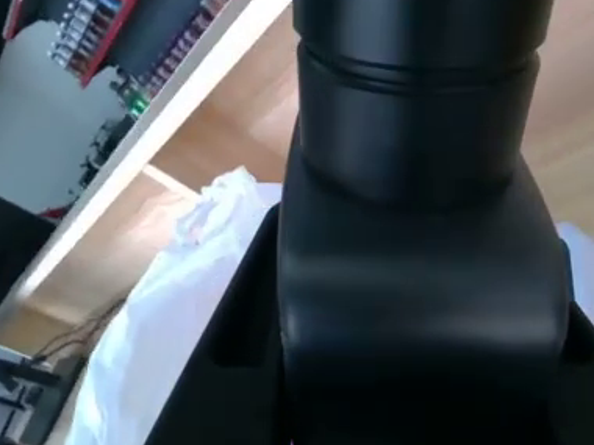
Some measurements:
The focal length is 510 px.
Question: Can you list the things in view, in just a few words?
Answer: Black cylindrical object, white plastic bag, wooden shelf, cables, small colourful items.

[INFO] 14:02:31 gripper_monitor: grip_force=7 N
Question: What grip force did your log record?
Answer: The log recorded a grip force of 7 N.

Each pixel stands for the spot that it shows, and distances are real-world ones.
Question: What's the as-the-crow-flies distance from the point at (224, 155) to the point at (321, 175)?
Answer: about 48.9 cm

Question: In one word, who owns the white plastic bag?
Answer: Unknown

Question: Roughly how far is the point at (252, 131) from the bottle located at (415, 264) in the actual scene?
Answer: about 52.5 cm

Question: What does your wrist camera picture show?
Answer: A large, smooth black object fills the foreground, with a crumpled white plastic bag and pale wooden shelving behind it, all seen at a tilt.

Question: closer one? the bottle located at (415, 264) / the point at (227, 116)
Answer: the bottle located at (415, 264)

